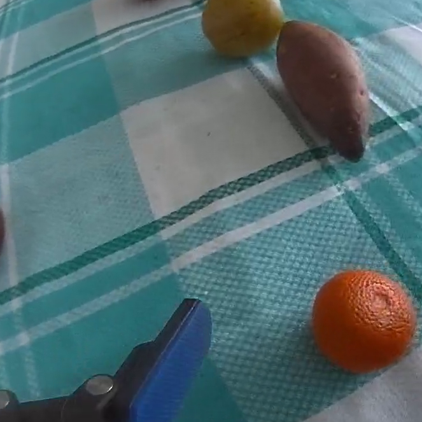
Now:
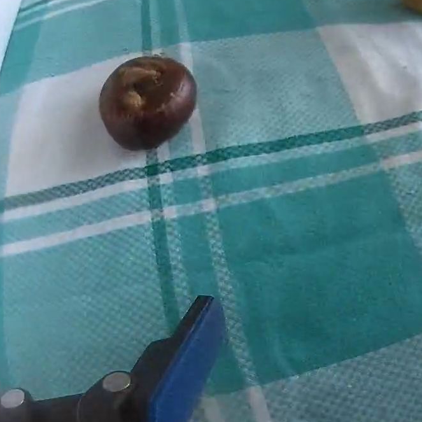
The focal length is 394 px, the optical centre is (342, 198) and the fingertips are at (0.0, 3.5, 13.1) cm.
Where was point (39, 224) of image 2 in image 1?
out of view
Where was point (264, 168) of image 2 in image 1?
[64, 291]
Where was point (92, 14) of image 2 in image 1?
out of view
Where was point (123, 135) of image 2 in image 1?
out of view
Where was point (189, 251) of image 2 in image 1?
[14, 385]
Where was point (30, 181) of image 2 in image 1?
out of view
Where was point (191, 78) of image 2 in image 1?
out of view
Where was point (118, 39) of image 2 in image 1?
out of view
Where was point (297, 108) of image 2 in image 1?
[93, 216]
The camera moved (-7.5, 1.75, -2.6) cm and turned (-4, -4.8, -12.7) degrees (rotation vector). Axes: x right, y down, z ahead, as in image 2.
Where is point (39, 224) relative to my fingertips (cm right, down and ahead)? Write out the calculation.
Match in image 1: out of view, so can't triangulate
Estimated depth ≈ 13.3 cm
Right of the camera ≈ -13.1 cm
Down from the camera ≈ 1.1 cm
From the fingertips = (right, down, depth) - fingertips = (-13.1, 1.1, 13.3) - (0.0, 3.5, 13.1) = (-13.1, -2.4, 0.2) cm
Would closing now pinch that exact spot? no
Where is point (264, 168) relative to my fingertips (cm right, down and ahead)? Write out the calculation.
Match in image 1: (64, 291)
Lens distortion: too large to triangulate
Estimated depth ≈ 16.6 cm
Right of the camera = (x - centre x) × depth / focal length = (264 - 342) × 16.6 / 394 = -3.3 cm
Down from the camera = (y - centre y) × depth / focal length = (168 - 198) × 16.6 / 394 = -1.3 cm
From the fingertips = (right, down, depth) - fingertips = (-3.3, -1.3, 16.6) - (0.0, 3.5, 13.1) = (-3.3, -4.8, 3.5) cm
Would closing now pinch that exact spot? no
